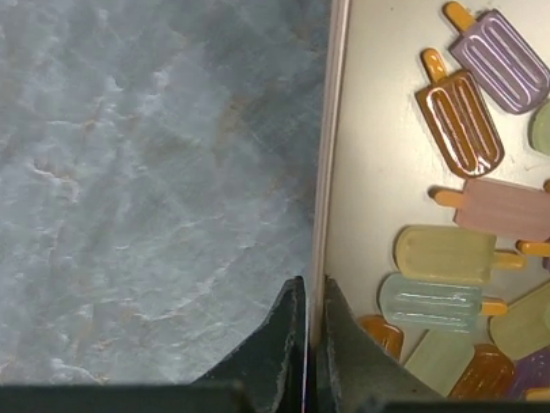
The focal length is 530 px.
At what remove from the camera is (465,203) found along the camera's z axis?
5.83 inches

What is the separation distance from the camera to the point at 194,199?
0.193m

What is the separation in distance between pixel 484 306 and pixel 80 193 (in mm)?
148

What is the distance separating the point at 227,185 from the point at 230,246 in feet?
0.075

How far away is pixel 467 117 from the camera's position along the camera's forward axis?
0.142 meters

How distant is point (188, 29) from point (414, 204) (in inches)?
3.61

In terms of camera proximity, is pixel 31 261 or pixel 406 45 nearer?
pixel 406 45

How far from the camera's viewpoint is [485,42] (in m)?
0.137

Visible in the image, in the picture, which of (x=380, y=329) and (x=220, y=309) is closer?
(x=380, y=329)

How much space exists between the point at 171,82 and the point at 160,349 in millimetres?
106

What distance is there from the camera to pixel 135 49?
0.182 meters

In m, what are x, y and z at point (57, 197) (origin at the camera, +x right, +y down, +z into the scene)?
(-0.082, -0.003, 0.208)

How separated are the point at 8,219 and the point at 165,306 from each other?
0.233 ft

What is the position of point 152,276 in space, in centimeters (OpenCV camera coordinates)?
(-4.6, 2.7, 20.8)

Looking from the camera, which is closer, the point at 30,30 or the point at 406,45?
the point at 406,45

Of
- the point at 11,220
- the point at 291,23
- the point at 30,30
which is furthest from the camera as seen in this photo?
the point at 11,220

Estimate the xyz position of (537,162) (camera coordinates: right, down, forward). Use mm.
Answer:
(73, -12, 143)

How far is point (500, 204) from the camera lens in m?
0.147

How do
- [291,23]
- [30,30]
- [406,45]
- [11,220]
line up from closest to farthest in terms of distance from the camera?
[406,45]
[291,23]
[30,30]
[11,220]

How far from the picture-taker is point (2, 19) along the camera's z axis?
19.3 centimetres

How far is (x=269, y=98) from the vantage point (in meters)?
0.174

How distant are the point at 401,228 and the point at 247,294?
0.233 feet

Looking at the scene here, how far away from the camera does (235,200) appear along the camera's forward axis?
188 millimetres
